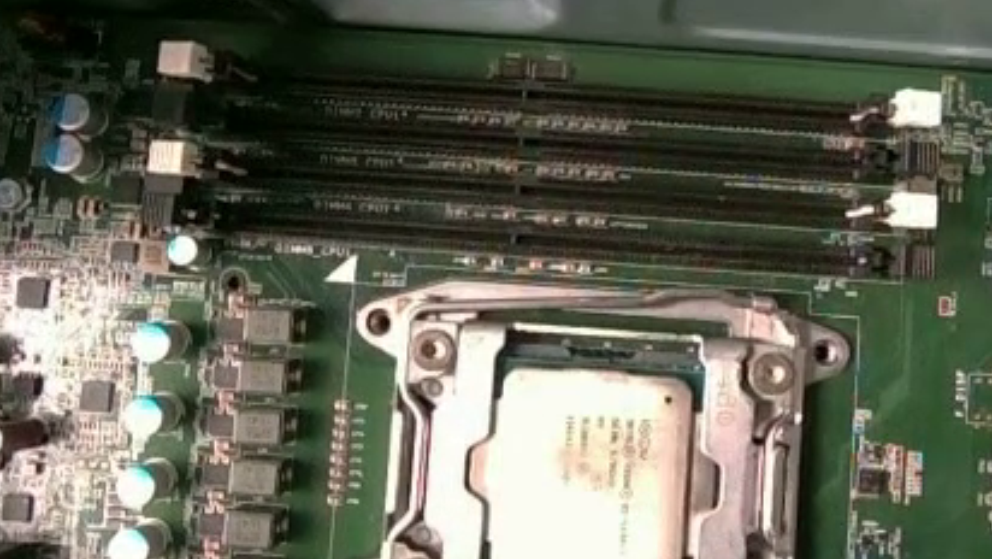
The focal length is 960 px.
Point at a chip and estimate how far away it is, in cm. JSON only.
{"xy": [579, 473], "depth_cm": 19.0}
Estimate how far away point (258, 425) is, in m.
0.192
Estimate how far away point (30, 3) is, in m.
0.198
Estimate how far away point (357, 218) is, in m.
0.199
